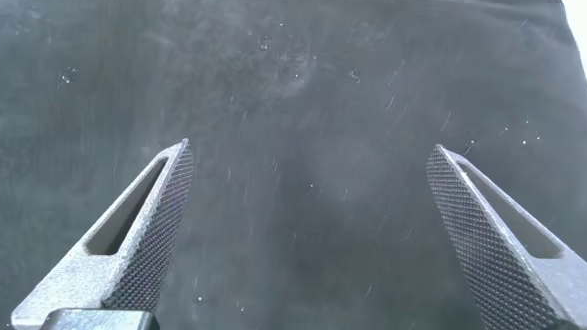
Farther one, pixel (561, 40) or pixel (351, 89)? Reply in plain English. Of pixel (561, 40) and pixel (351, 89), the camera is farther from pixel (561, 40).
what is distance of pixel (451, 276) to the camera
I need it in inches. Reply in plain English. The distance from the camera to pixel (451, 276) comes out to 7.8 inches.
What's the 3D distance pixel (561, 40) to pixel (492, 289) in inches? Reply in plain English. Taking depth into account, pixel (561, 40) and pixel (492, 289) are 12.3 inches apart.
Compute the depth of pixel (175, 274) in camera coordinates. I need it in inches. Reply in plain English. Seen from the camera, pixel (175, 274) lies at a depth of 7.0 inches.
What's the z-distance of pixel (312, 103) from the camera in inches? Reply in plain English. Looking through the camera, pixel (312, 103) is about 9.3 inches away.
